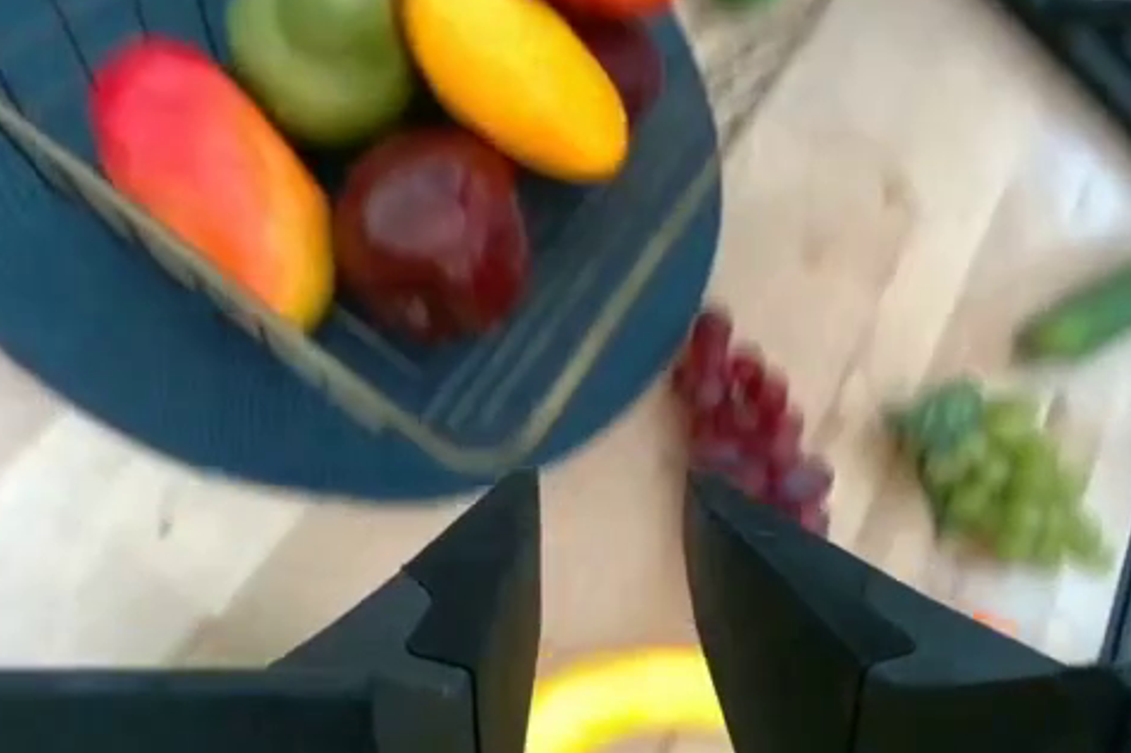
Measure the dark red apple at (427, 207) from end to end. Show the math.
Physical size ≈ 8.4 cm
Opposite edges: (421, 127), (439, 339)
Apparent size = √((439 − 421)² + (339 − 127)²) = 213 px
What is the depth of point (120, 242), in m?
0.306
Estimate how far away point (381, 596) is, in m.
0.069
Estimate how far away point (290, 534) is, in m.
0.307
